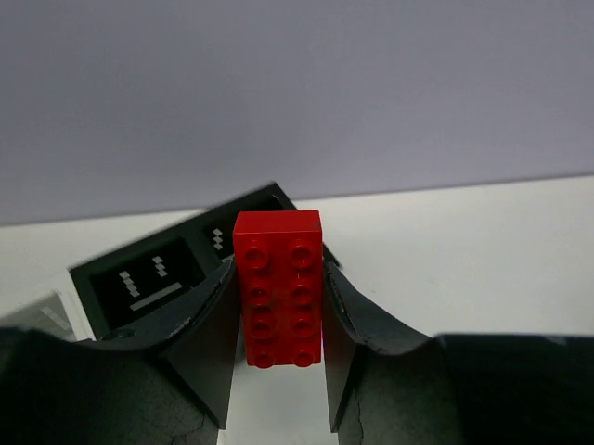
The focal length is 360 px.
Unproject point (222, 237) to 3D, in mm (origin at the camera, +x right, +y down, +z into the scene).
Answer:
(-68, 12, 336)

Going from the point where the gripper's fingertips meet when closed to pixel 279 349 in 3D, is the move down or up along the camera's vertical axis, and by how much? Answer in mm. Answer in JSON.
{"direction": "down", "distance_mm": 32}

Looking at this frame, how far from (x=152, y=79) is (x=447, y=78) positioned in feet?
0.981

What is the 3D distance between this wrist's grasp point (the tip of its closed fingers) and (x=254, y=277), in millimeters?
19

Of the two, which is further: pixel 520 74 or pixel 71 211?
pixel 71 211

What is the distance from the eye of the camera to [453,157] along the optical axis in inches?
19.86

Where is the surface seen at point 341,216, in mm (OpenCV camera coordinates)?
(63, -11, 503)

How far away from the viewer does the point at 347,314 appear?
90 mm

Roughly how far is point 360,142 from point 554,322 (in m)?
0.337

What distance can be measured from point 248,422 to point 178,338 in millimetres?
322

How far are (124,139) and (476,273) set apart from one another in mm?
456

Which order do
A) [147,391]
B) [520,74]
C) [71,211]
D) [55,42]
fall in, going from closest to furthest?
[147,391], [55,42], [520,74], [71,211]

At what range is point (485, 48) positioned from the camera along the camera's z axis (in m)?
0.365

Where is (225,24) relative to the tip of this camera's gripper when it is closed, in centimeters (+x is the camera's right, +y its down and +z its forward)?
(-5.1, -18.1, 14.4)

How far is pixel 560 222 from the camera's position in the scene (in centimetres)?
55.7

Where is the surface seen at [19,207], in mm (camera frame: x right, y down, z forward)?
(-314, -20, 409)

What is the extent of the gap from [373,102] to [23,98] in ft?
1.083

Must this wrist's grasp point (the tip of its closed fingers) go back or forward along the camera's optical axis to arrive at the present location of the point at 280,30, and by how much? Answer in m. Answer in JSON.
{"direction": "forward", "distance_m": 0.157}

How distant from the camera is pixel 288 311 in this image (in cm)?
13.8

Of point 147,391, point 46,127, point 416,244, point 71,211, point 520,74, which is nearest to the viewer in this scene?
point 147,391

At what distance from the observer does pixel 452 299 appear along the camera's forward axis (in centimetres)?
45.4

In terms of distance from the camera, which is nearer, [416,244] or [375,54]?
[375,54]

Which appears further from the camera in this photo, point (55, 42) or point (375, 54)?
point (375, 54)

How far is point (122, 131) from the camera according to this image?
1.169 ft

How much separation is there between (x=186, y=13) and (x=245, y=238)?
0.238 m

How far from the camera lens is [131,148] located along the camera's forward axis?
376 mm

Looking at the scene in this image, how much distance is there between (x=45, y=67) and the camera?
290 mm
